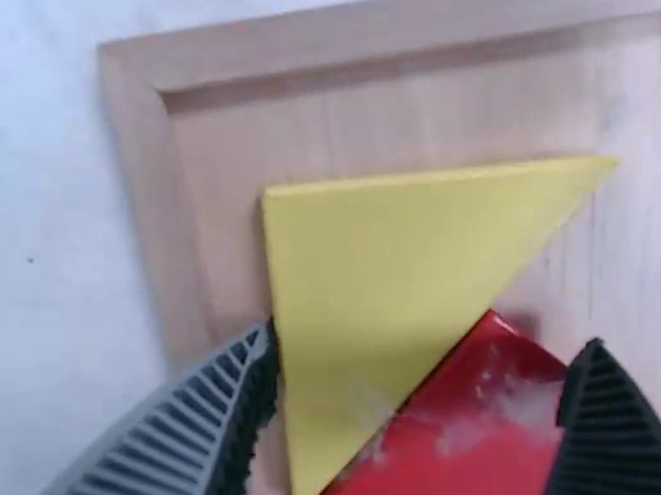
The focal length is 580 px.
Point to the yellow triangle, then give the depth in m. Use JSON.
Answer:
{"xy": [398, 278], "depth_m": 0.118}

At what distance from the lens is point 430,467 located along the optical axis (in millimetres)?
133

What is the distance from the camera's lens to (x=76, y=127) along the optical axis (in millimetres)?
110

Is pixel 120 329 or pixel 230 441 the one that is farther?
pixel 120 329

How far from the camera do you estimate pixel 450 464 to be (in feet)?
0.438

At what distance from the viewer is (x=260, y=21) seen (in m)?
0.110

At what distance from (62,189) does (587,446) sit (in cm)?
10.3

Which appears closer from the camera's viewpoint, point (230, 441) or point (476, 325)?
point (230, 441)

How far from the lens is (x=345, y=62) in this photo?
0.112 m

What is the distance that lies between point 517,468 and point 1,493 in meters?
0.114

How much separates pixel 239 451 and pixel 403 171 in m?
0.062

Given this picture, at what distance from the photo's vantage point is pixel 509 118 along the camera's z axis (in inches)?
4.71

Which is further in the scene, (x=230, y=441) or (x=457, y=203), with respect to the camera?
(x=457, y=203)

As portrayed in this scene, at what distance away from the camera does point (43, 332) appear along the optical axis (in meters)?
0.117

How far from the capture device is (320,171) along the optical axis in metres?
0.117

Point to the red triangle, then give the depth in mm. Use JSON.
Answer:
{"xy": [463, 457], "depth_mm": 133}

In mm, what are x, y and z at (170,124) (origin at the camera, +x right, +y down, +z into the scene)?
(-31, -24, 112)

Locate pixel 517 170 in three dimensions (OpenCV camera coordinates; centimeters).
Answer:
(3.8, -1.6, 11.9)

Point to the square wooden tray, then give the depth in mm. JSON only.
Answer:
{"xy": [140, 161], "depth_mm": 112}

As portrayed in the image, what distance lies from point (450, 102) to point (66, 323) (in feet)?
0.295
